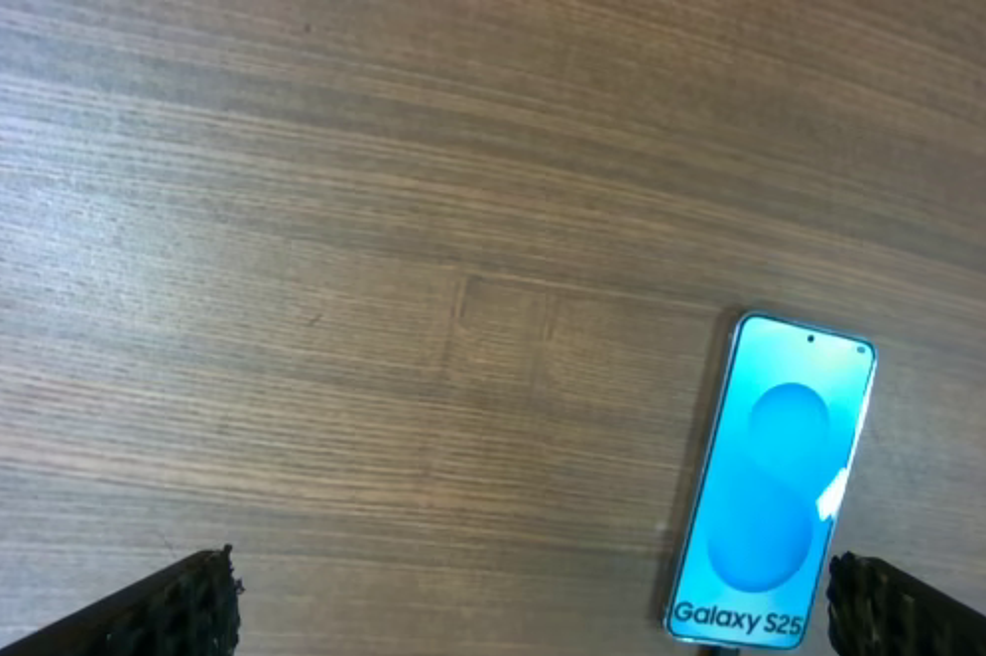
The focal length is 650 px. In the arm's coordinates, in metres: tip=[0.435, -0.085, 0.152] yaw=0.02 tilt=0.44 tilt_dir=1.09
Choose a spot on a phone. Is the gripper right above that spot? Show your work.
Phone: at (798, 367)
Spot straight below the gripper: (452, 414)
Gap right in the image ≈ 0.148 m
Gap up in the image ≈ 0.017 m
Image right, in the arm's axes = (cos(yaw), sin(yaw)) = (cos(0.02), sin(0.02)) = (1.000, 0.020)
Image up, in the arm's axes = (-sin(yaw), cos(yaw)) = (-0.020, 1.000)
Move = gap right × image right + gap up × image up = 0.148 × (1.000, 0.020) + 0.017 × (-0.020, 1.000) = (0.148, 0.020) m
Goal = tip + move = (0.435, -0.085) + (0.148, 0.020) = (0.583, -0.065) m
Distance to move = √(0.148² + 0.020²) = 0.149 m
Lined up (within 0.02 m)? 0.149 ≥ 0.02, so no
